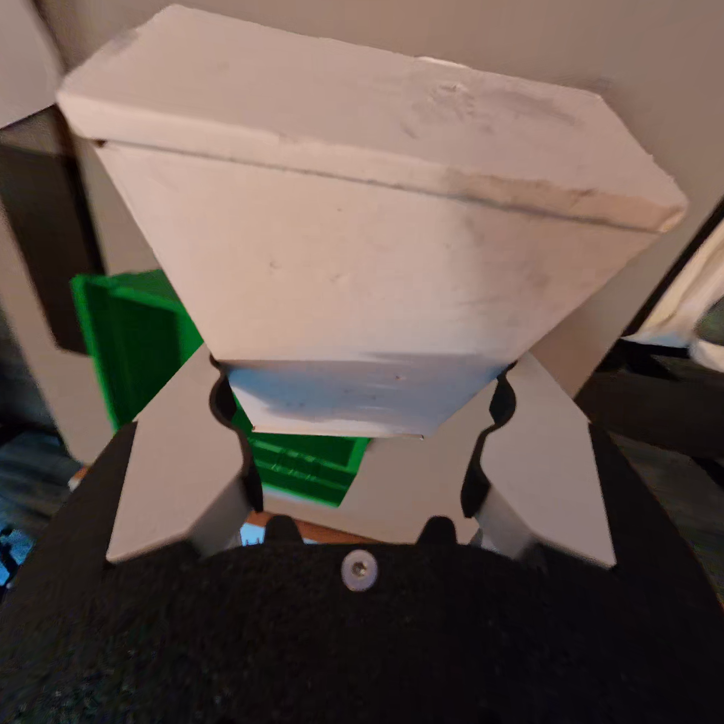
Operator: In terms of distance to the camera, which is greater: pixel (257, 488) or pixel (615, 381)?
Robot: That's pixel (615, 381).
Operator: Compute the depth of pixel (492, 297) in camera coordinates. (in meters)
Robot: Around 0.08 metres.
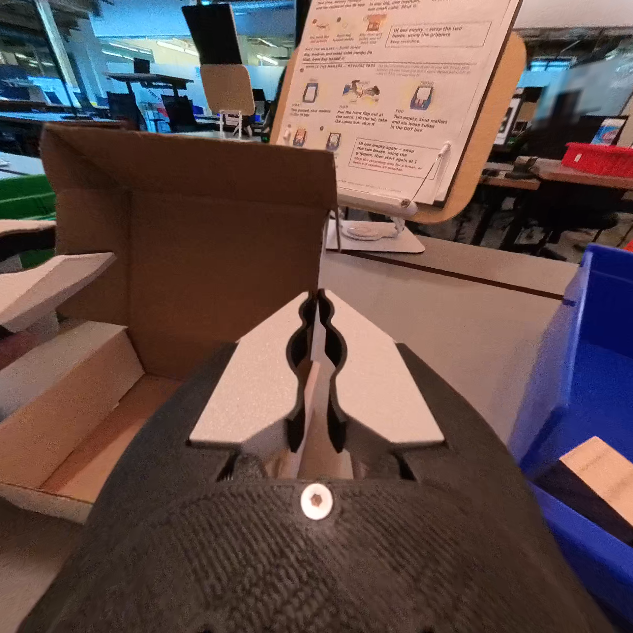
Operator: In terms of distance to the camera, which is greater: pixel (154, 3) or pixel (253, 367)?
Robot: That's pixel (154, 3).
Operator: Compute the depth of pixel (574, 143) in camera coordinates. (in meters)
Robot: Around 1.42 metres.
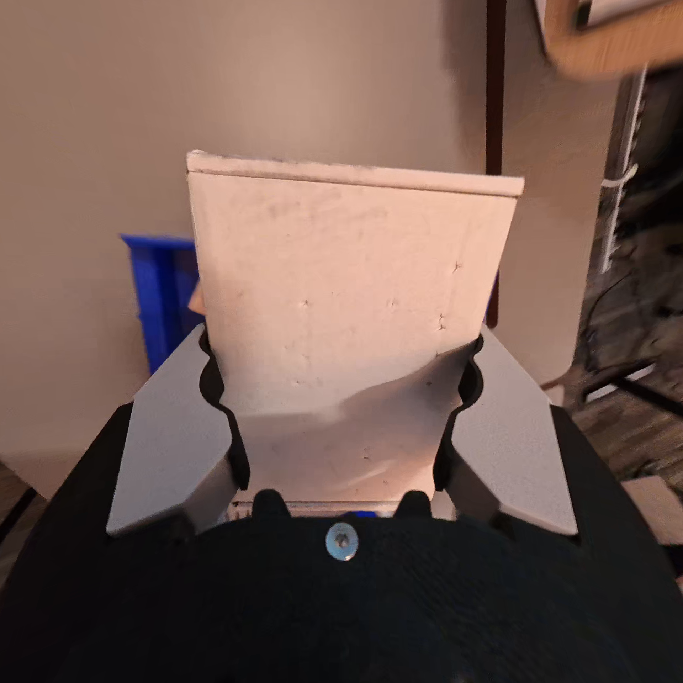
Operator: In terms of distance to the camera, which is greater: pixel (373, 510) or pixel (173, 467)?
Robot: That's pixel (373, 510).
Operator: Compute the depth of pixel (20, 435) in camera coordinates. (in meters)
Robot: Around 0.29 metres.
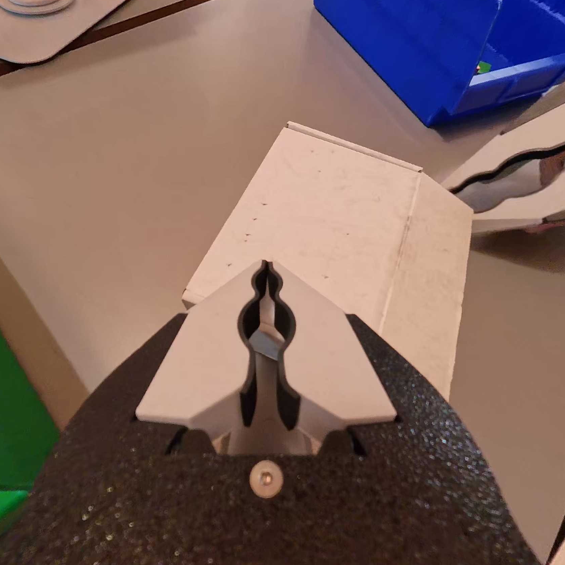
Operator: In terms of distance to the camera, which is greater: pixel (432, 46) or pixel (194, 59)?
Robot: That's pixel (194, 59).
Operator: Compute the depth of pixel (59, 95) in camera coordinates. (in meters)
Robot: Around 0.27 metres.
